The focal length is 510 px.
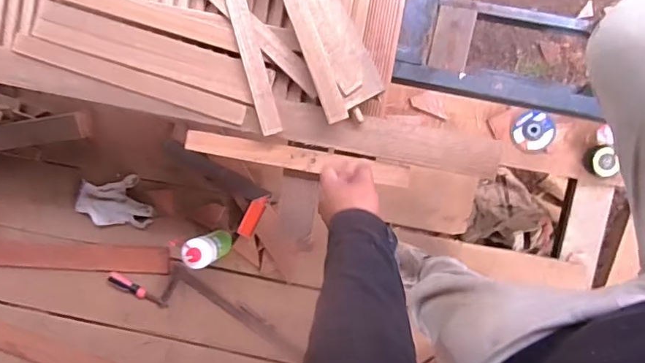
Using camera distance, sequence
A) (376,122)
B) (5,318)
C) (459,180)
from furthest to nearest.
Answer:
(5,318)
(459,180)
(376,122)

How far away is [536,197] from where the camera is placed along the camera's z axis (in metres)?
1.872

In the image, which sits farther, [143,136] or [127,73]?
[143,136]

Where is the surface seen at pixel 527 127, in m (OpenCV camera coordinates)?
(0.479, -0.127, 1.192)

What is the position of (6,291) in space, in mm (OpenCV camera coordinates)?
(-830, 288, 1326)

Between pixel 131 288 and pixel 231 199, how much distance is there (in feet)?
1.130

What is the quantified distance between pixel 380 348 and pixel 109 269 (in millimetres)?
1024

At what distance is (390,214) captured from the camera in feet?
4.109

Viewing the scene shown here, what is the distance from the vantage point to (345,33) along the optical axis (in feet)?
2.465

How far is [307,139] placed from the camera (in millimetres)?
791

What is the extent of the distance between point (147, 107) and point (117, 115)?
1.543ft

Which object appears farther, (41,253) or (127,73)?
(41,253)

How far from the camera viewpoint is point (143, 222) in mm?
1271

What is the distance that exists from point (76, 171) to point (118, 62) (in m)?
0.585

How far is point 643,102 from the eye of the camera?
443 millimetres

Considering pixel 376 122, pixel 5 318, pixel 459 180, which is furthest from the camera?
pixel 5 318

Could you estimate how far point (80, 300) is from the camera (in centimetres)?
130.7

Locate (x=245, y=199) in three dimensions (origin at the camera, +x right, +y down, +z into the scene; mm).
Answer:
(-195, 44, 1273)

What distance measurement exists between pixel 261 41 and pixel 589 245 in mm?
934

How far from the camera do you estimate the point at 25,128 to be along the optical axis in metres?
1.273

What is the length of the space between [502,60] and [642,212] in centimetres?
148.8

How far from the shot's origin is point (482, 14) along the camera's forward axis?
125.4 cm

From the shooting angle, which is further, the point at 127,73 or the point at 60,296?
the point at 60,296
